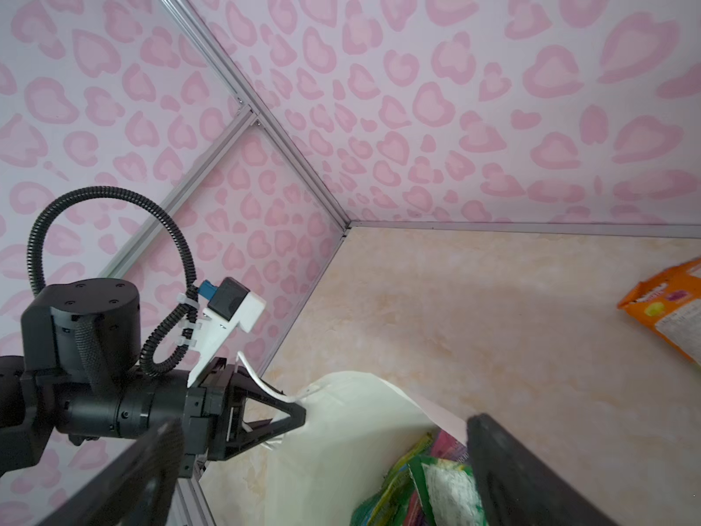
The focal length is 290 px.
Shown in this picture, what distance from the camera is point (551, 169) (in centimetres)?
48.6

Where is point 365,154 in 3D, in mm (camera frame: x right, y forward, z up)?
(30, 667, 227)

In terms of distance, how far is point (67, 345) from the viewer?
0.629 feet

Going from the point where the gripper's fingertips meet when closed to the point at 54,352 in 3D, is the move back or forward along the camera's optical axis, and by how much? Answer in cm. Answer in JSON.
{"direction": "forward", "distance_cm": 9.9}

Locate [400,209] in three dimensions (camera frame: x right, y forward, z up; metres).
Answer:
(0.122, 0.755, 0.125)

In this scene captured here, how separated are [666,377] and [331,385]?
37.0cm

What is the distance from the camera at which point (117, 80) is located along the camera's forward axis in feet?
1.735

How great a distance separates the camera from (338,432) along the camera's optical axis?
323 mm

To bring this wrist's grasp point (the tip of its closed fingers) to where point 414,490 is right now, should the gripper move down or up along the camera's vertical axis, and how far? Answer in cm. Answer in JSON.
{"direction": "down", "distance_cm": 17.7}

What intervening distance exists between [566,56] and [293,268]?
26.81 inches

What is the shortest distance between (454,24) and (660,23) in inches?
7.82

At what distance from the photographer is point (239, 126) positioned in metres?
0.666

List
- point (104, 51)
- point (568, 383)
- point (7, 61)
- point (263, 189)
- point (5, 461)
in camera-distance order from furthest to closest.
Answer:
point (263, 189) > point (104, 51) > point (7, 61) > point (568, 383) > point (5, 461)

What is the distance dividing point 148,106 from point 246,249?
1.151ft

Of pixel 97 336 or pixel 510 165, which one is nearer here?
pixel 97 336

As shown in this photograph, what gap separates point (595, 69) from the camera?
36.8 cm

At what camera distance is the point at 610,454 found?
342mm

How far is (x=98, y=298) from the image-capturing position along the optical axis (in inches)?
8.15

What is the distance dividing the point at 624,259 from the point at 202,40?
83.7cm

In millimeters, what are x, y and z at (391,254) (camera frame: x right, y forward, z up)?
(94, 714, 20)

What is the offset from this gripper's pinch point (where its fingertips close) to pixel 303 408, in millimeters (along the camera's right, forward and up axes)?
(-37, 190, -82)

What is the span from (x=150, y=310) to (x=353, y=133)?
57.5 cm

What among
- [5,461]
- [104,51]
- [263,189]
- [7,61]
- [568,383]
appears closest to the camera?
[5,461]

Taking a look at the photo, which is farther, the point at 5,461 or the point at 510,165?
the point at 510,165

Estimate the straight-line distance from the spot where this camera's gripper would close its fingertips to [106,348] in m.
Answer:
0.205

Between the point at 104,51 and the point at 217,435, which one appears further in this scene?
the point at 104,51

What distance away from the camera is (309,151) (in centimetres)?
76.0
